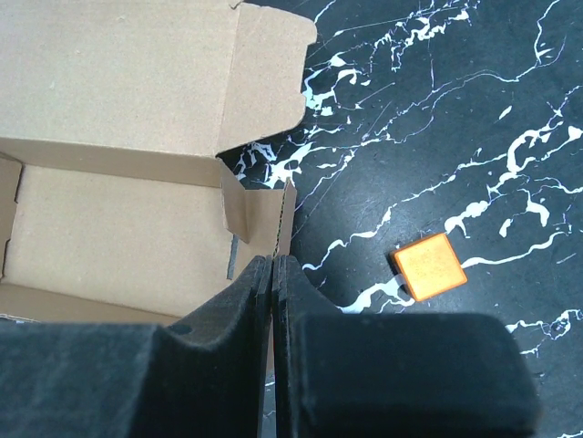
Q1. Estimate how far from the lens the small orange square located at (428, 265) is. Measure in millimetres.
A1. approx. 188 millimetres

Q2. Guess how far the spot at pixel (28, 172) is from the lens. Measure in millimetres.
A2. approx. 263 millimetres

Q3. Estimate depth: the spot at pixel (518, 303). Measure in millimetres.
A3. approx. 206 millimetres

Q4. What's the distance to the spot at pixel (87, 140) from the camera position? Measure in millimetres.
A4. approx. 204 millimetres

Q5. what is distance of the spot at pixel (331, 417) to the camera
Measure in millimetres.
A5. approx. 34 millimetres

